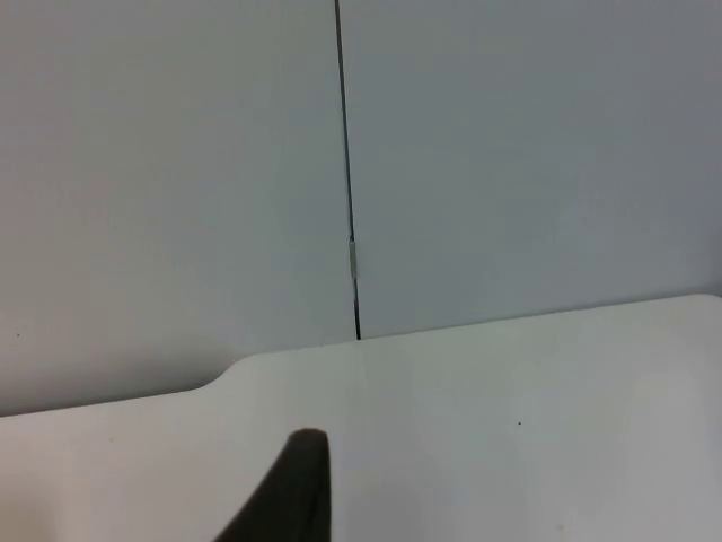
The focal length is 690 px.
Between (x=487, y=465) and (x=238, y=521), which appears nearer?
(x=238, y=521)

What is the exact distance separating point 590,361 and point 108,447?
1.461 feet

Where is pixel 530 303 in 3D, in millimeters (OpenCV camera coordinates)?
(165, 12, 664)

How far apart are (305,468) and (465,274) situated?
0.528 metres

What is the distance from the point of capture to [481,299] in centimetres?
64.9

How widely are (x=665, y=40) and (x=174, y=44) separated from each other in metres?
0.306

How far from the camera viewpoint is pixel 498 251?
1.951 ft

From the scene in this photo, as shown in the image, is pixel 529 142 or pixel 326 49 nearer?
pixel 326 49

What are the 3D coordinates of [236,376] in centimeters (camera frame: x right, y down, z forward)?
(-11.7, 8.2, 65.5)

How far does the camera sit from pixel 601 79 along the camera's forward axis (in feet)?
1.520

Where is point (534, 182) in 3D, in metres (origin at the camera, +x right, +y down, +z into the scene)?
(0.135, -0.084, 0.533)

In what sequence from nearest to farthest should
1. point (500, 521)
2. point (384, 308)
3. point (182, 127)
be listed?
point (182, 127) → point (500, 521) → point (384, 308)

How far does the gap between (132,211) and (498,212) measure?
281 millimetres

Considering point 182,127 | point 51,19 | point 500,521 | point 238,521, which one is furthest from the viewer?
point 500,521

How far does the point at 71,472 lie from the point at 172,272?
0.665ft

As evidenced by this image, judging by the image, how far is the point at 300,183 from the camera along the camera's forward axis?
0.499 meters

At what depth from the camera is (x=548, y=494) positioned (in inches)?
22.35

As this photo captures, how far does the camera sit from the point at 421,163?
500 millimetres

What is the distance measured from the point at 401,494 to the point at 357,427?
7.2 centimetres

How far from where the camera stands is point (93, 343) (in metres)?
0.619

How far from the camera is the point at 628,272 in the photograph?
648 millimetres

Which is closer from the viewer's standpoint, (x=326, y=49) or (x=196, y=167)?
(x=326, y=49)

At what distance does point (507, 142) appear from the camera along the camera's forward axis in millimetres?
496
